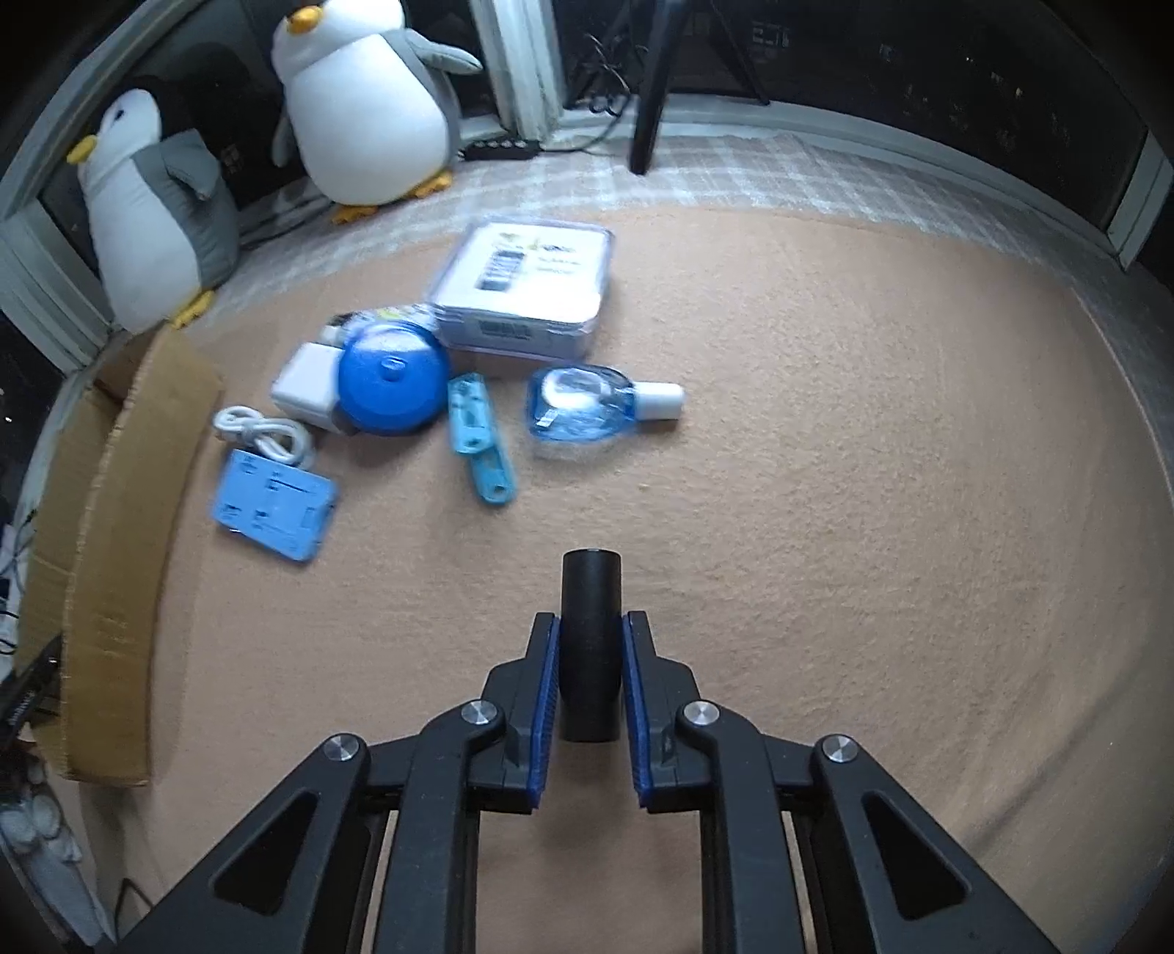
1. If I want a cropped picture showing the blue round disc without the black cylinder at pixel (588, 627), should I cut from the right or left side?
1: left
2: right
2
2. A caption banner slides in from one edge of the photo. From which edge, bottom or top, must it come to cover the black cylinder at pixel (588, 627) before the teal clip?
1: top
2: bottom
2
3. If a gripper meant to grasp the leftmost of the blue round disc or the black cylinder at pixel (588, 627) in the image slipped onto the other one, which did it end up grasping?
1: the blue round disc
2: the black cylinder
2
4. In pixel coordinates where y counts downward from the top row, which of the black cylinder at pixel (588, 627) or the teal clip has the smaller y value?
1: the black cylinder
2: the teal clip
2
